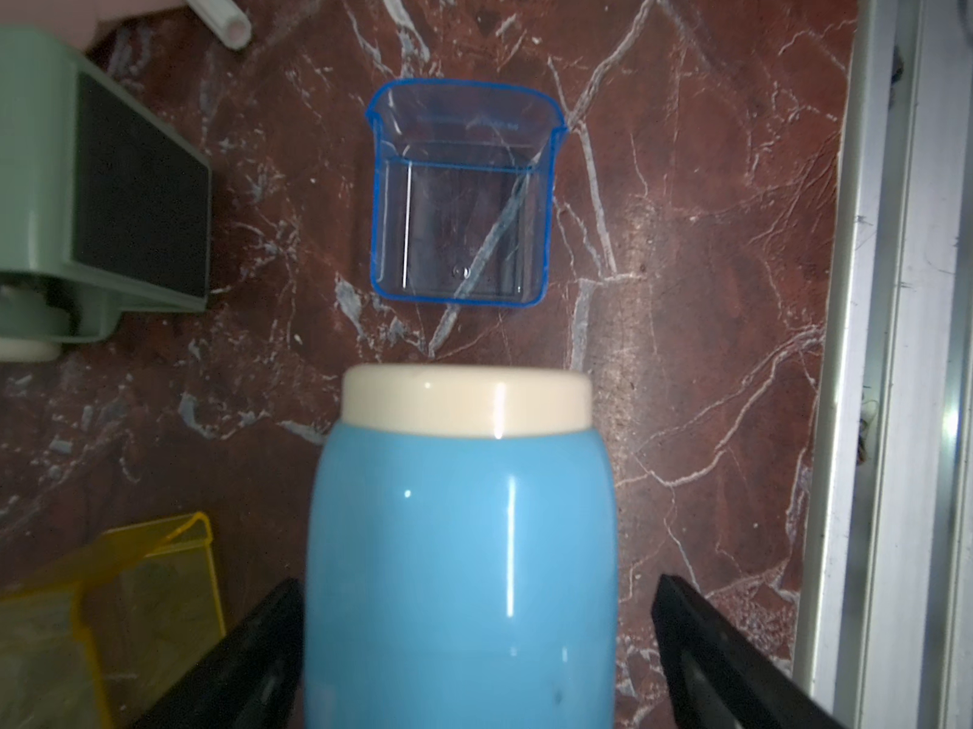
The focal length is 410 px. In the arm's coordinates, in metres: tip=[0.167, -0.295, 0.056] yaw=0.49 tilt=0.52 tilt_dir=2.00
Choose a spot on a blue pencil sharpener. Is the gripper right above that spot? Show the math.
Blue pencil sharpener: at (461, 536)
Going straight down, the gripper lands at: (481, 593)
Offset right in the image ≈ -0.004 m
Offset up in the image ≈ 0.027 m
Image right, in the arm's axes = (cos(yaw), sin(yaw)) = (cos(0.49), sin(0.49)) = (0.882, 0.471)
Image up, in the arm's axes = (-sin(yaw), cos(yaw)) = (-0.471, 0.882)
Move = offset right * image right + offset up * image up = -0.004 * (0.882, 0.471) + 0.027 * (-0.471, 0.882) = (-0.016, 0.022) m
Target = tip + move = (0.167, -0.295) + (-0.016, 0.022) = (0.151, -0.273) m
Length of the move = sqrt((-0.016)^2 + 0.022^2) = 0.027 m
Lined up (within 0.02 m)? 0.027 >= 0.02, so no
